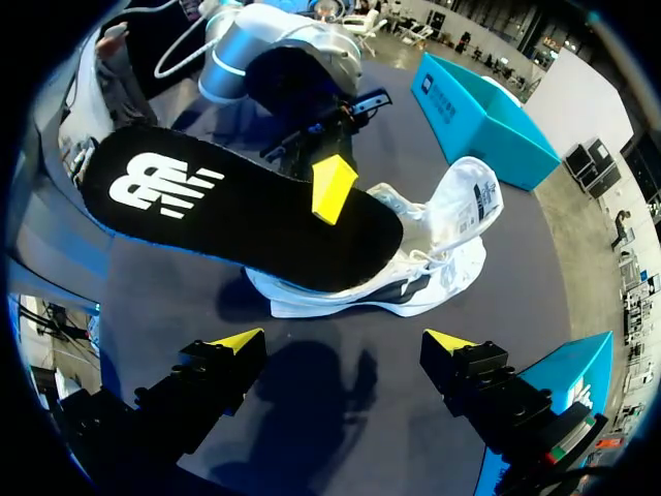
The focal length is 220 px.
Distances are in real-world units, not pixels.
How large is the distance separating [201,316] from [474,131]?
19.83 inches

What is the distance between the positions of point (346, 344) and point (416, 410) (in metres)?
0.130

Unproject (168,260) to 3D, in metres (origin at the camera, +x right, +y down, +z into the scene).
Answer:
(-0.249, 0.010, 0.234)

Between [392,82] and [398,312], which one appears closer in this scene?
[398,312]

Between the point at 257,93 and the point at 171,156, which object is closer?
the point at 171,156

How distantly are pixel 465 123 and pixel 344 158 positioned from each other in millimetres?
337

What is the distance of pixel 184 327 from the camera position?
0.683ft

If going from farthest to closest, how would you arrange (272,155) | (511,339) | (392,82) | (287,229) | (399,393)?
(392,82) > (511,339) > (399,393) > (272,155) > (287,229)

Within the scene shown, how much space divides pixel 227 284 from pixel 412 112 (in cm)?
54.2

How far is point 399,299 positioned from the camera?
21.6 cm

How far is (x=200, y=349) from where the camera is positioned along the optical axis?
73 millimetres

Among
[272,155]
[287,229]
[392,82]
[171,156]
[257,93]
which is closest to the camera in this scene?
[171,156]

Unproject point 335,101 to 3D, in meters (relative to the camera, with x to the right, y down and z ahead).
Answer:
(-0.008, -0.123, 0.144)

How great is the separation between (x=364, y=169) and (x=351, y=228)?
0.220 meters

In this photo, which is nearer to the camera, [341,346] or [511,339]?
[341,346]

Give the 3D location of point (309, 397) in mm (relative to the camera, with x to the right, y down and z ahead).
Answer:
(-40, 161, 205)

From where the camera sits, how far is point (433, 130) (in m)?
0.419

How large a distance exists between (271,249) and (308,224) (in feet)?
0.093

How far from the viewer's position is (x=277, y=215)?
10.9 cm

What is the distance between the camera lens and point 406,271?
6.79 inches

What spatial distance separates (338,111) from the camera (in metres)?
0.143

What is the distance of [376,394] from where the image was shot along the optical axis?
215 millimetres

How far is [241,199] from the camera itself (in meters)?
0.092
